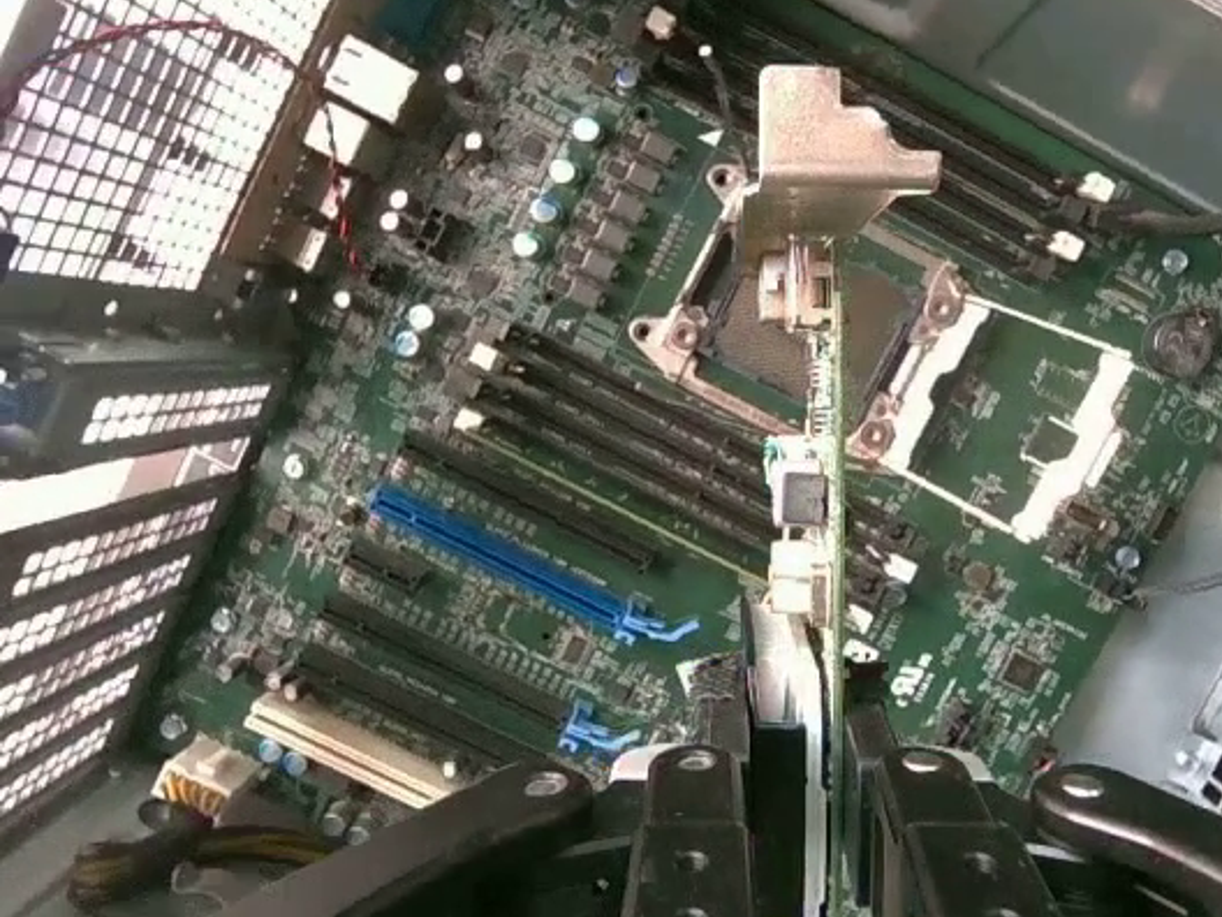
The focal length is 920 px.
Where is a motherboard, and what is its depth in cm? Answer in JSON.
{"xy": [496, 556], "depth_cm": 29.9}
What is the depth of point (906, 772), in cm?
10.8
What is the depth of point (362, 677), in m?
0.305
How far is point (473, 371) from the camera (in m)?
0.289
